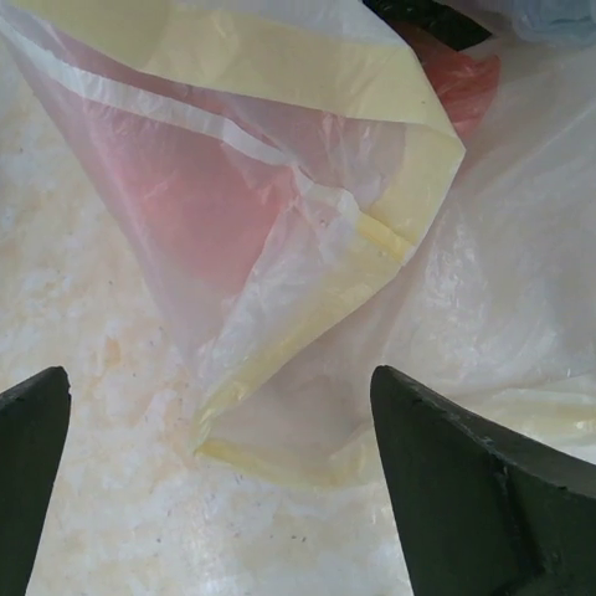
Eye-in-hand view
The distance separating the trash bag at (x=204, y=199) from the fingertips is 101 mm.
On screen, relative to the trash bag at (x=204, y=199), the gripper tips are lower.
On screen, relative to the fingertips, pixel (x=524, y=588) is lower.
